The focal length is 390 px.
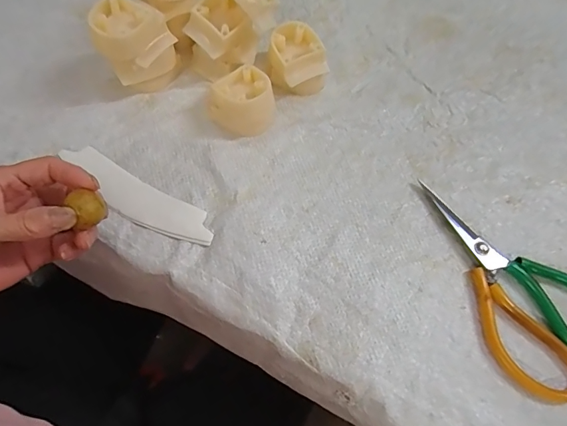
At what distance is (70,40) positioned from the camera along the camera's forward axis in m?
0.400

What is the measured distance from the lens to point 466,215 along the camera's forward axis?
1.210 feet

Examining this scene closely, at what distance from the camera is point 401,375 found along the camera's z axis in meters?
0.303

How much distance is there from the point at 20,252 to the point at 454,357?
32.5cm

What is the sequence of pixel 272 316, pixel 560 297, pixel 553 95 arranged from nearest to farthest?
pixel 272 316
pixel 560 297
pixel 553 95

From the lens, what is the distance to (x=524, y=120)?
42.7cm

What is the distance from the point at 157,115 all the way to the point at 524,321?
1.205 ft

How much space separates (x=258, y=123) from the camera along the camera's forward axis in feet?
1.182

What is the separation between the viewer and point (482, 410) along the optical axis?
0.301m

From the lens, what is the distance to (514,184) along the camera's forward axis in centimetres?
39.2

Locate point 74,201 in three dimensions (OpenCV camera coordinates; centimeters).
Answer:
(-13.1, -0.7, 23.5)

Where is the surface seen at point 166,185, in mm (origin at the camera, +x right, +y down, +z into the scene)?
(-105, -25, 344)

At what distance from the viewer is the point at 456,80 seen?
0.435 metres

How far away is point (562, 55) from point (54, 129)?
0.553 m

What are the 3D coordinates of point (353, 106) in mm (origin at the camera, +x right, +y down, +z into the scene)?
(70, -107, 404)

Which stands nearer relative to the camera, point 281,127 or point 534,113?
point 281,127

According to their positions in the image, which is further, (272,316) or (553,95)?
(553,95)

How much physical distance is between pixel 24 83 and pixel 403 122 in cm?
38.1

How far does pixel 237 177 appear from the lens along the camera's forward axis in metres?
0.354

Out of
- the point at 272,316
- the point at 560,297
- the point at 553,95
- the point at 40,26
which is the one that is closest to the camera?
the point at 272,316

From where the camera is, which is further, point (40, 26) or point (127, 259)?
point (40, 26)

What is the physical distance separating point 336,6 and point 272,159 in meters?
0.228

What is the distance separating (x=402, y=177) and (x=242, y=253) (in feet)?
0.554
